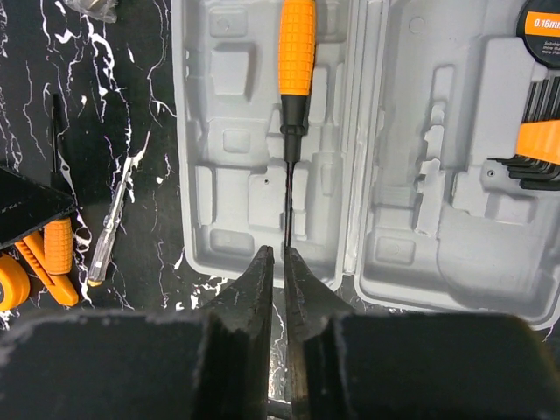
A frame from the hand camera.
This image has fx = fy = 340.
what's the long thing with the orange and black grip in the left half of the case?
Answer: it's a screwdriver with a long dark shaft.
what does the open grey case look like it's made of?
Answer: it looks like it's made of molded plastic.
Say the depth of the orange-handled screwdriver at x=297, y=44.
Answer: The orange-handled screwdriver at x=297, y=44 sits about 19.7 cm away.
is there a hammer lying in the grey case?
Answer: no, no hammer there
